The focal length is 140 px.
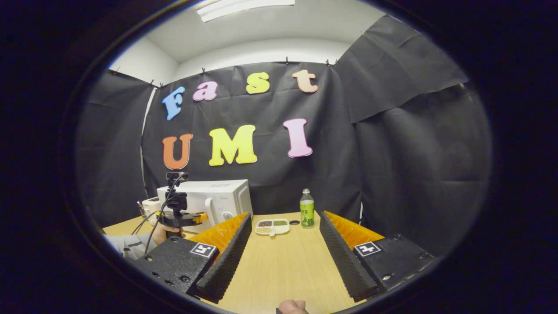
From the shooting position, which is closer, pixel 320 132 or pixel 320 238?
pixel 320 238

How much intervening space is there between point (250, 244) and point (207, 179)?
64.6 cm

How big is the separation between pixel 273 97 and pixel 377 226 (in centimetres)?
131.2

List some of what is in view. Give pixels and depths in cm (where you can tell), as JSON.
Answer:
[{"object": "small dark cap", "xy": [294, 222], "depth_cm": 64.5}, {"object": "tray", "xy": [272, 226], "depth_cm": 59.5}, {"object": "green-labelled bottle", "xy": [307, 209], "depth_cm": 56.6}, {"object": "wooden table", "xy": [279, 266]}, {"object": "microwave", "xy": [218, 198], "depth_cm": 48.5}]

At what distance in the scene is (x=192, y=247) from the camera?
0.200 feet

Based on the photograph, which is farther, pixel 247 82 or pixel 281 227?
pixel 247 82

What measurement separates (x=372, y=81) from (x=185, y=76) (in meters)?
1.605

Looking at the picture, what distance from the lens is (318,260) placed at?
0.313 m

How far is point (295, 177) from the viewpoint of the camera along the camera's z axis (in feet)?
3.075

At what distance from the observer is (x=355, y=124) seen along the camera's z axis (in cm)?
91.1

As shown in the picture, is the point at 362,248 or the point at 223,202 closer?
the point at 362,248

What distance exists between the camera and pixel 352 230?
3.83 inches

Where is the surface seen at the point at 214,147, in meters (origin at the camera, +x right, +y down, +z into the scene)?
(-0.474, -0.101, 0.925)

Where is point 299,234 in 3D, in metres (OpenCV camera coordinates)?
(0.082, 0.366, 0.514)

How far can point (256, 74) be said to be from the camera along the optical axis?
958 millimetres

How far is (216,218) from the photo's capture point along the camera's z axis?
47.7 cm

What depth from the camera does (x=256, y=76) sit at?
3.142ft

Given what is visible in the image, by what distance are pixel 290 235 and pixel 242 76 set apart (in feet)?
4.256
